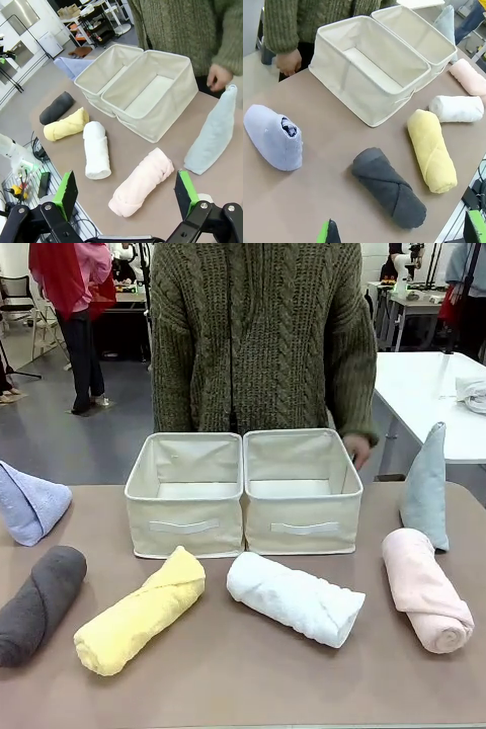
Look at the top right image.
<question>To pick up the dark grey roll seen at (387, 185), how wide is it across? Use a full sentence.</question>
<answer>Measured across, the dark grey roll seen at (387, 185) comes to 7.4 cm.</answer>
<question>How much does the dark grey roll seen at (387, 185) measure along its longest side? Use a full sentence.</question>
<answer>A ruler laid along the dark grey roll seen at (387, 185) would read about 20.8 cm.</answer>
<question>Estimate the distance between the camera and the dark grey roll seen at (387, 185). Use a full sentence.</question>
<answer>The dark grey roll seen at (387, 185) has a depth from the camera of 49.3 cm.</answer>
